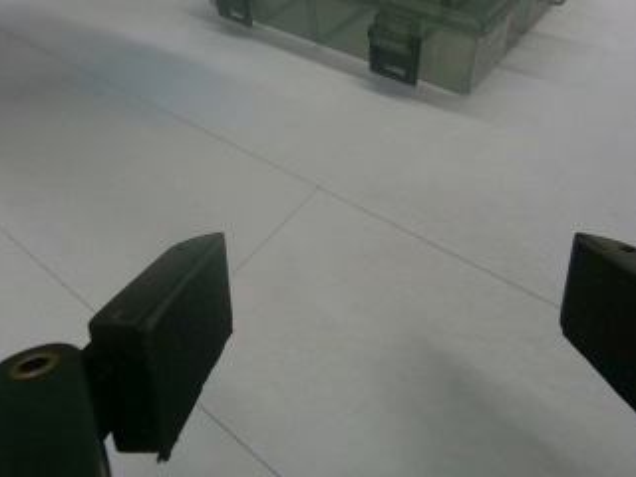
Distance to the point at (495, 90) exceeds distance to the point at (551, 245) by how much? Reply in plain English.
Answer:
From the viewpoint, the point at (495, 90) is farther than the point at (551, 245) by approximately 5.5 centimetres.
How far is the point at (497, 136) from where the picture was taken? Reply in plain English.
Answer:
In this image, the depth of the point at (497, 136) is roughly 19.4 centimetres.
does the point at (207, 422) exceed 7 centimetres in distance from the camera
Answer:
Yep.
